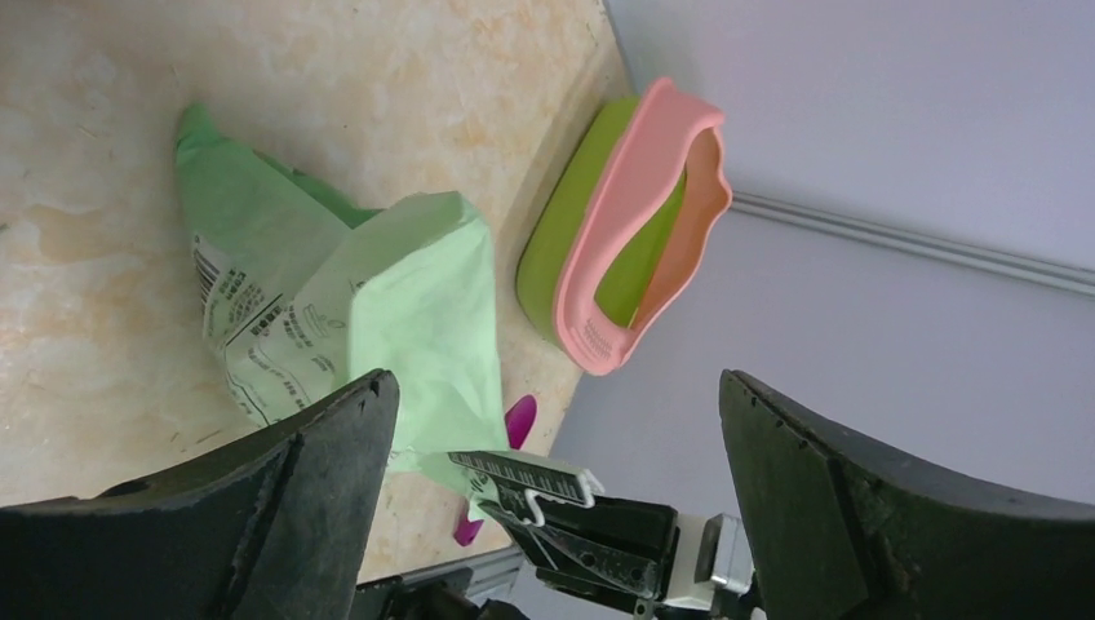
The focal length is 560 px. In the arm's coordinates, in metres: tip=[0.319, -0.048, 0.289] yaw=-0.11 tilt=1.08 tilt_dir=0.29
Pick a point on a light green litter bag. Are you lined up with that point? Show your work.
Light green litter bag: at (347, 291)
Spot straight below the gripper: (72, 208)
Offset right in the image ~ 0.019 m
Offset up in the image ~ -0.009 m
Image right, in the arm's axes = (cos(yaw), sin(yaw)) = (cos(-0.11), sin(-0.11)) = (0.994, -0.110)
Image up, in the arm's axes = (-sin(yaw), cos(yaw)) = (0.110, 0.994)
Move = offset right * image right + offset up * image up = 0.019 * (0.994, -0.110) + (-0.009) * (0.110, 0.994) = (0.018, -0.011) m
New position = tip + move = (0.319, -0.048) + (0.018, -0.011) = (0.337, -0.059) m
Distance to move = sqrt(0.018**2 + (-0.011)**2) = 0.021 m
Lined up (within 0.02 m)? 0.021 >= 0.02, so no
